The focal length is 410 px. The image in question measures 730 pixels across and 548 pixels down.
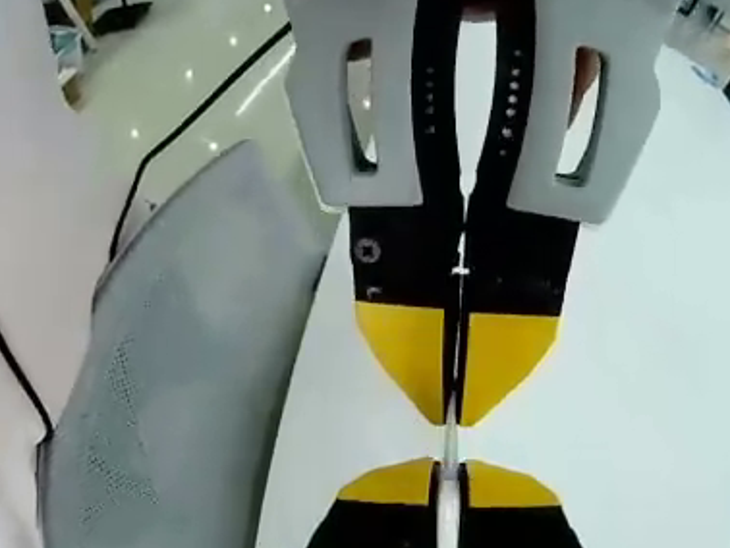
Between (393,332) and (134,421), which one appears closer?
(393,332)

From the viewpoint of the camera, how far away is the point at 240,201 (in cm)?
34.2

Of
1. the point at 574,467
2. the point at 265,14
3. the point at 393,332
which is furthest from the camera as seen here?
the point at 265,14

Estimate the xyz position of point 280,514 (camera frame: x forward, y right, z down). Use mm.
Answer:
(305, -82, 204)

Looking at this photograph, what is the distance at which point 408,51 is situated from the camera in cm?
6.8

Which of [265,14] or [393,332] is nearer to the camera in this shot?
[393,332]

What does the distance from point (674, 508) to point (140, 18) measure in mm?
3774

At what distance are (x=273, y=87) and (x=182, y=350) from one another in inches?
85.97

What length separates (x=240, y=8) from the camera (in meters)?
2.513

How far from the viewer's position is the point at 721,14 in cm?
290.4

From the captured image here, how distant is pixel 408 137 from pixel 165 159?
6.670 feet

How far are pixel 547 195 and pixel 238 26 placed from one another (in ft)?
9.941

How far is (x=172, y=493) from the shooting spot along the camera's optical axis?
253 millimetres

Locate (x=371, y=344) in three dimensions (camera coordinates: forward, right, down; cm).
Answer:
(9.9, 0.1, 1.7)

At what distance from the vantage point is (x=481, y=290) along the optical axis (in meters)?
0.084

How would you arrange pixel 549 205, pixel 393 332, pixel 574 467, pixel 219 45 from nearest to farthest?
pixel 549 205 < pixel 393 332 < pixel 574 467 < pixel 219 45

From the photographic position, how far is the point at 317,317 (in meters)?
0.404

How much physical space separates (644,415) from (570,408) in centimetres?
10.5

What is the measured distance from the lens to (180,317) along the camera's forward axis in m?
0.299

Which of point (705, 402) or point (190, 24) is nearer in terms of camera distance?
point (705, 402)

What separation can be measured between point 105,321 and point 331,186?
239mm

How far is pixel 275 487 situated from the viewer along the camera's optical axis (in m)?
0.316

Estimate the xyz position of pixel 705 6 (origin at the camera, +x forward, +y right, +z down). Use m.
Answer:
(3.053, 4.242, -3.636)
